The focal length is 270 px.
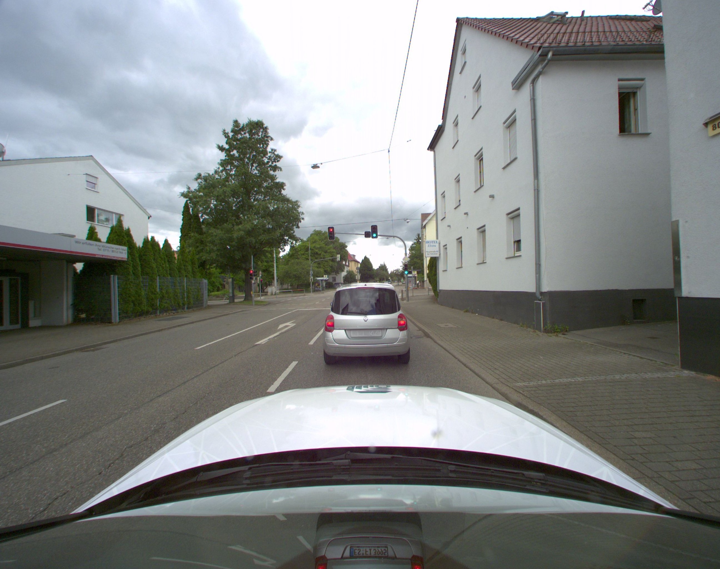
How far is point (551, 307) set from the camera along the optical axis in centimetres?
695

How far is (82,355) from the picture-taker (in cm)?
696

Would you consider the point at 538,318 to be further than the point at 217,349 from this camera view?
Yes

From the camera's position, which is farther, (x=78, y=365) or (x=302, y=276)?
(x=302, y=276)

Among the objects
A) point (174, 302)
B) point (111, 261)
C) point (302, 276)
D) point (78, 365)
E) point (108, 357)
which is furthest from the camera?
point (302, 276)

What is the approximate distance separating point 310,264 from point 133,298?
40.7m

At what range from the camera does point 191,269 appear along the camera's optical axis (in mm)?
18440

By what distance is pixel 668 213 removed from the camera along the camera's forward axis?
159 inches

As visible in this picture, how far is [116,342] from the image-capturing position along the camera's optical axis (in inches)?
340

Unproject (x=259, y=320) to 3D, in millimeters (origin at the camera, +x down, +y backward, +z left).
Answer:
(1747, -12690, 4978)

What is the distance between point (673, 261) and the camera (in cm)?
402

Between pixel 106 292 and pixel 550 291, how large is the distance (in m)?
17.3

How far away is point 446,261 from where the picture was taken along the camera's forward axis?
1565 centimetres

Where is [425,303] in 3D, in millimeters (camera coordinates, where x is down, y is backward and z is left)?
(1358, -18137, -4082)

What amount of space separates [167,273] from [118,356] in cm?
1049

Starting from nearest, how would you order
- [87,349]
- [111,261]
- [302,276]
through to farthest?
[87,349] → [111,261] → [302,276]

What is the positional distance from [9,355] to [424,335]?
422 inches

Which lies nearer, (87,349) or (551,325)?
(551,325)

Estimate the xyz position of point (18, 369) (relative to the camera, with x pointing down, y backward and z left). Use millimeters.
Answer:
(1864, -5909, 7600)

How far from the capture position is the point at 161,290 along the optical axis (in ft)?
48.9

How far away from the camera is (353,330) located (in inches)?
191

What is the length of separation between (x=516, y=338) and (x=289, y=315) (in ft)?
34.9

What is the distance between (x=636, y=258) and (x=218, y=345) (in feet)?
36.9
